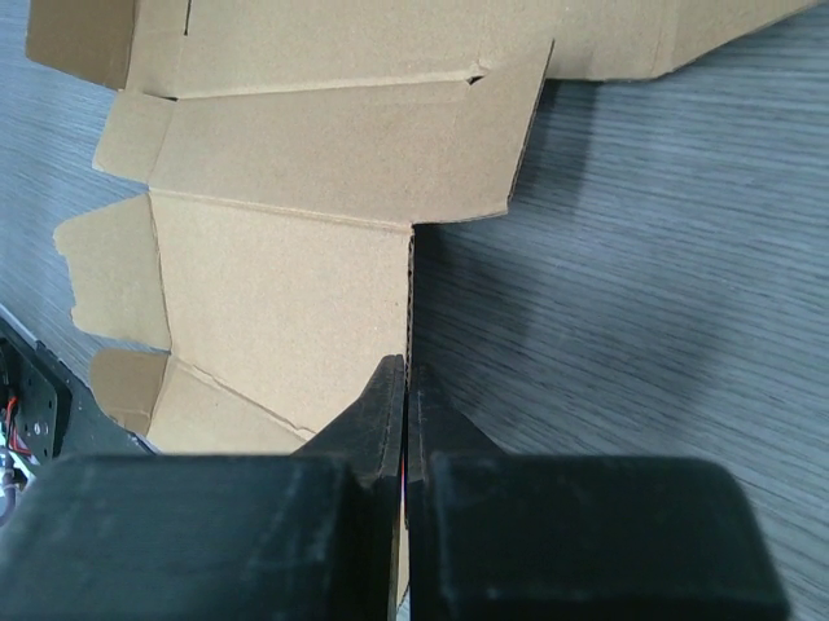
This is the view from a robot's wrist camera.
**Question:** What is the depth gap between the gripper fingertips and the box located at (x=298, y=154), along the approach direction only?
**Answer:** ~9.2 centimeters

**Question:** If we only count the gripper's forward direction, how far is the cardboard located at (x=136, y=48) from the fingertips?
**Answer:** ~20.7 centimeters

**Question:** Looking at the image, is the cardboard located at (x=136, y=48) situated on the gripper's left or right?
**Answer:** left

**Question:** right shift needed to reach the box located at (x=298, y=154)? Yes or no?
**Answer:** no

